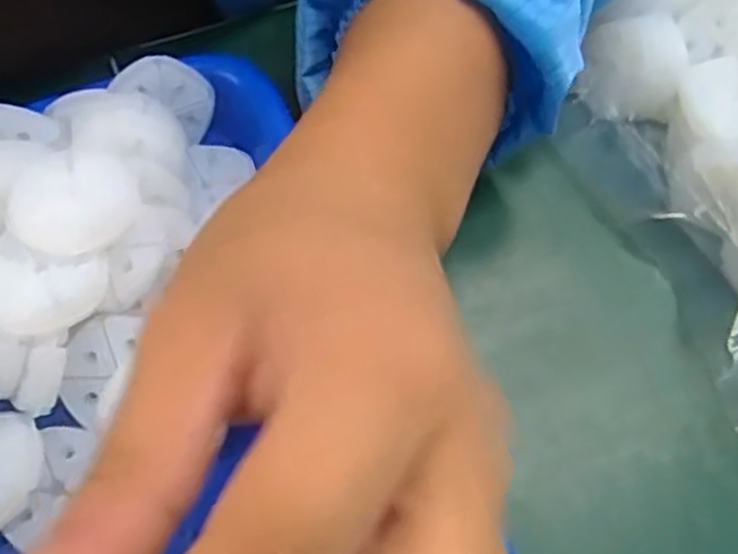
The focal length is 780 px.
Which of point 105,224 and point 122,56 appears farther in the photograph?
point 122,56

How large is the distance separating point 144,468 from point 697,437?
19.6 cm

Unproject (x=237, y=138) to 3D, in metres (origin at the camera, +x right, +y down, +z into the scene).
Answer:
(-0.051, -0.053, 0.298)

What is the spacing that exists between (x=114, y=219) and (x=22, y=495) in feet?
0.28

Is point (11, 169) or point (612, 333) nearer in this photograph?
point (11, 169)

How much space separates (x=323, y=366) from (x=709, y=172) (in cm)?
19.6

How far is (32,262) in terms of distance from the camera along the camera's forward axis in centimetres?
23.1

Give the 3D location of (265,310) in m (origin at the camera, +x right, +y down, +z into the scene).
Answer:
(-0.020, 0.007, 0.152)

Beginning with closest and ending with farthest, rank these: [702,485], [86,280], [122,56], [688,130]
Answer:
[86,280], [702,485], [688,130], [122,56]

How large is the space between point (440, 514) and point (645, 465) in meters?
0.15

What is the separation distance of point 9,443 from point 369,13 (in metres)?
0.17

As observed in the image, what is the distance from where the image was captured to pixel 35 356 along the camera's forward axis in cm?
22.6

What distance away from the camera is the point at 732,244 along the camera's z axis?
10.61 inches

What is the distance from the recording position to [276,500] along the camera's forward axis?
0.12 metres

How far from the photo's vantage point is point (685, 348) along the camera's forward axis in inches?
10.82

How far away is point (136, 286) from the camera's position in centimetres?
24.1

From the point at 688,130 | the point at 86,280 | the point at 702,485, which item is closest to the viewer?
the point at 86,280

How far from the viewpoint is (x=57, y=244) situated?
9.03 inches

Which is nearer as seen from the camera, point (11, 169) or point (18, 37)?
point (11, 169)

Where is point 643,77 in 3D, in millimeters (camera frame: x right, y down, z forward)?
(102, -74, 294)

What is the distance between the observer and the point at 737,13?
0.29m

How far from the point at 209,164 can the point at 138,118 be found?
3.7 cm

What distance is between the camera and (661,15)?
0.30 meters
